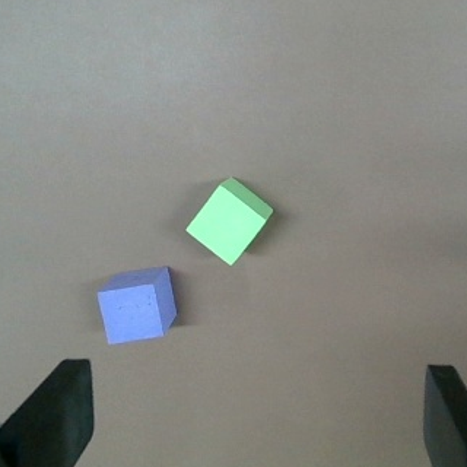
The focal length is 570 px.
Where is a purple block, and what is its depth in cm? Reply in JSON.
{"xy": [136, 298], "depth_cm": 59.3}
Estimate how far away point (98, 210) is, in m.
0.64
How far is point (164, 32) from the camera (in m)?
0.60
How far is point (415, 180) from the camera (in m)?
0.62
